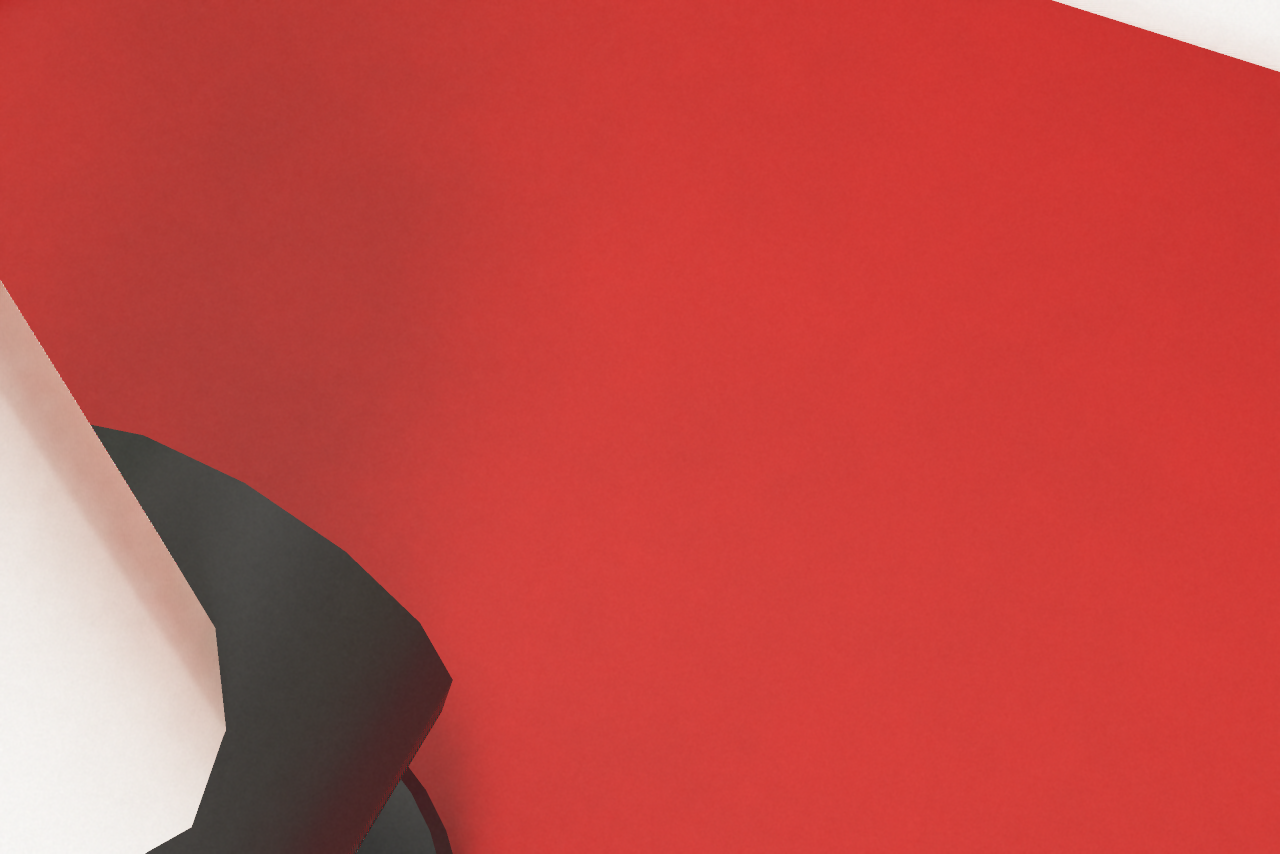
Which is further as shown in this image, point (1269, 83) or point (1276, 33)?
point (1269, 83)

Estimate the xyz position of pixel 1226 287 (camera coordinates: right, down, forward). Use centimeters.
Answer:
(18.5, -4.4, 64.6)

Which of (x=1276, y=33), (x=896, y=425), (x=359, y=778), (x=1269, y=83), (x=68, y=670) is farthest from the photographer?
(x=1269, y=83)

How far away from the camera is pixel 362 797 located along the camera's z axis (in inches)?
16.54

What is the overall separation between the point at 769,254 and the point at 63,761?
356 millimetres

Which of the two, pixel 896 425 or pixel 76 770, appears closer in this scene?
pixel 76 770

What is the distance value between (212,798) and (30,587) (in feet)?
0.282

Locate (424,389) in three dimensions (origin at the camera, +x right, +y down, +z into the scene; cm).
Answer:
(-6.6, -1.1, 62.8)

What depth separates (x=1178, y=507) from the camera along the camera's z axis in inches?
23.88

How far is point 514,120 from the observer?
2.233 feet

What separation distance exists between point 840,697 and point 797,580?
0.038 metres

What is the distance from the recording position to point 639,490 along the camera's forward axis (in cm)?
61.0

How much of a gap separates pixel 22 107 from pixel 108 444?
1.009 feet

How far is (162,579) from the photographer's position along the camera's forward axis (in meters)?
0.364

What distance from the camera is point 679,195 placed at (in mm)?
665

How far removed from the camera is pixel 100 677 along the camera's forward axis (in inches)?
13.43

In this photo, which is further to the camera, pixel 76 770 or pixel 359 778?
pixel 359 778

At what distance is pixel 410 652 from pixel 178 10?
0.359 metres

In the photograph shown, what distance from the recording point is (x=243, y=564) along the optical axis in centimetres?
40.0

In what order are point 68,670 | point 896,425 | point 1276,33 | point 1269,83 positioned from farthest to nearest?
point 1269,83 → point 896,425 → point 68,670 → point 1276,33

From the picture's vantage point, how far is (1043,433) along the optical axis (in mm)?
619

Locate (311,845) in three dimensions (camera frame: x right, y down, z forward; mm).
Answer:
(-65, 83, 408)

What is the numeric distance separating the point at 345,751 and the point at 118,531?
0.086 metres
